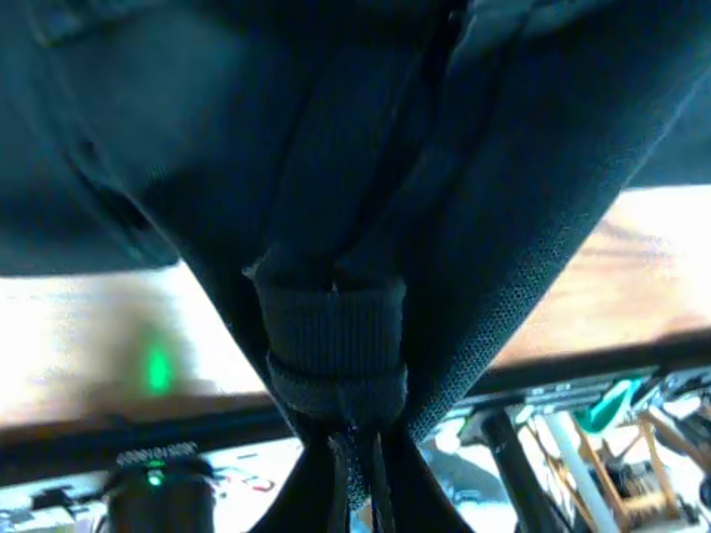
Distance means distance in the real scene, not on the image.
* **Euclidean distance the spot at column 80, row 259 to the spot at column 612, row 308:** 34 centimeters
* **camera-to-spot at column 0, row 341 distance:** 23 centimeters
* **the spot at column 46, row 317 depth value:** 22 centimeters
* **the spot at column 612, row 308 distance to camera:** 35 centimeters
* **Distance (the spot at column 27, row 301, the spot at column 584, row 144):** 23 centimeters
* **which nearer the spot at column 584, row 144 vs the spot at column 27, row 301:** The spot at column 584, row 144
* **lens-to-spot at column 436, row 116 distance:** 15 centimeters
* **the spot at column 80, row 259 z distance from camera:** 18 centimeters
